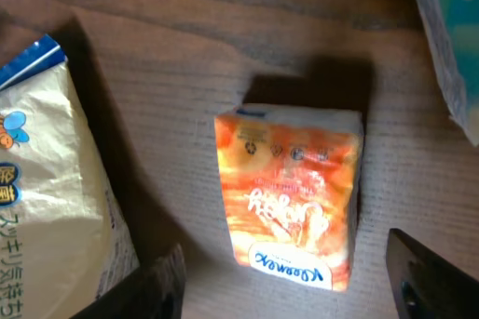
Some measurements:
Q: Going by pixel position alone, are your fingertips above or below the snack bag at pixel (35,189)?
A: Below.
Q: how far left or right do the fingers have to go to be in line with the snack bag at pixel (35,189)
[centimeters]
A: Left 11.0 cm.
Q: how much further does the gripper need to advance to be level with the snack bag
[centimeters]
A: ~4.5 cm.
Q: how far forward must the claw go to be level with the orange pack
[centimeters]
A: ~2.1 cm.
